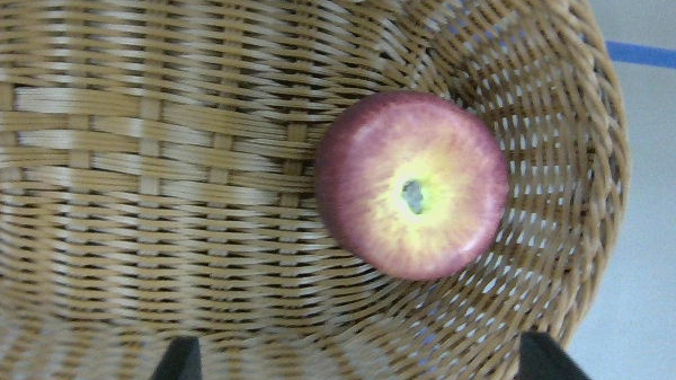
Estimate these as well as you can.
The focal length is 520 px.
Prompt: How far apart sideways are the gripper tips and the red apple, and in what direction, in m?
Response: right by 0.023

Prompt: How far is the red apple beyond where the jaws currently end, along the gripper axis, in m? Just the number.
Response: 0.042

